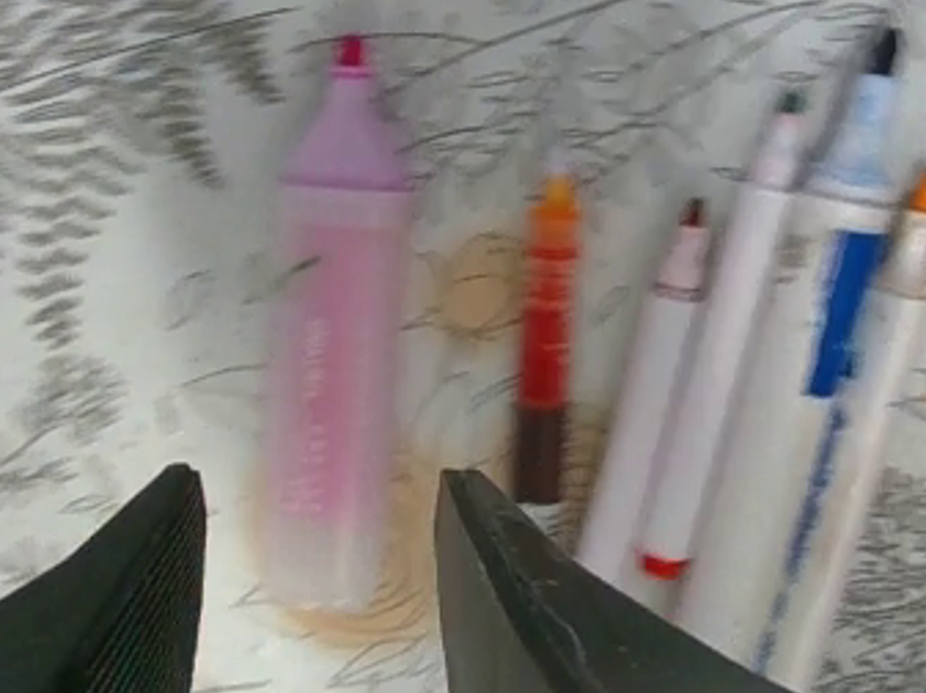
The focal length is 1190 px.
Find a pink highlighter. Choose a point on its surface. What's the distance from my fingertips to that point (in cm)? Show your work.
Where the fingertips would meet: at (320, 498), depth: about 14.9 cm
Pink highlighter: at (328, 372), depth: about 20.7 cm
Ahead = object depth - fingertip depth = 20.7 - 14.9 = 5.8 cm
Right of the fingertips: about 0.1 cm
Down from the fingertips: about -1.5 cm
Straight-line distance = sqrt(ahead^2 + right^2 + down^2) = sqrt(5.8^2 + 0.1^2 + (-1.5)^2) = 6.0 cm
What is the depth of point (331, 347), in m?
0.206
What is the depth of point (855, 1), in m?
0.190
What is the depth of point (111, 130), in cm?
21.9
